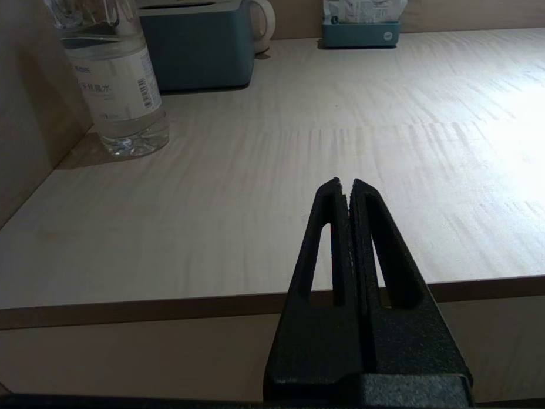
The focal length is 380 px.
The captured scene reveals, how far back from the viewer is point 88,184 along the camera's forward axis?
0.31 meters

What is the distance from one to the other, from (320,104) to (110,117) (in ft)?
0.64

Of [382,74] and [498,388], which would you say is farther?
[382,74]

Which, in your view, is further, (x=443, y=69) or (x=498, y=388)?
(x=443, y=69)

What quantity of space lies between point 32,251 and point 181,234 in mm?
93

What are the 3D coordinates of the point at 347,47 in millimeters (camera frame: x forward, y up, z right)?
(527, 218, 106)

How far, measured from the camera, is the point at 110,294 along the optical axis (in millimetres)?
222

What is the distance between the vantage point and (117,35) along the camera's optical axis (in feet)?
0.94

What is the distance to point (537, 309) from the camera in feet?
0.70

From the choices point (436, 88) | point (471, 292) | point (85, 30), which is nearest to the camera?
point (471, 292)

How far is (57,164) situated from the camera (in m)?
0.34

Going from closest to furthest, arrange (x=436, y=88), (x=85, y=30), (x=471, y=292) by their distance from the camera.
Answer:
(x=471, y=292) < (x=85, y=30) < (x=436, y=88)

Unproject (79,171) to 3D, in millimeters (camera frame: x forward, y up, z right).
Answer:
(328, 27, -155)

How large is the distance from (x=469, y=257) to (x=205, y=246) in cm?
16.0

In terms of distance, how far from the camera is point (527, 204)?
24.5 cm

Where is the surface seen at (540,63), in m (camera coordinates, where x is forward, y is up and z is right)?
(0.439, 0.174, 0.329)

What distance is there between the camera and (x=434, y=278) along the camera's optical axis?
20.6cm

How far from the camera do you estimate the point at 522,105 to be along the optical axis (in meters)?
0.36

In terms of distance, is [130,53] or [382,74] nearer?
[130,53]

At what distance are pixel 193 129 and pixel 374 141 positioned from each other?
0.17 metres

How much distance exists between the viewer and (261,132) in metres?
0.35

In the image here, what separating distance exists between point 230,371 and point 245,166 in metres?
0.15

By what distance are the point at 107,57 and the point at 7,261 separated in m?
0.15
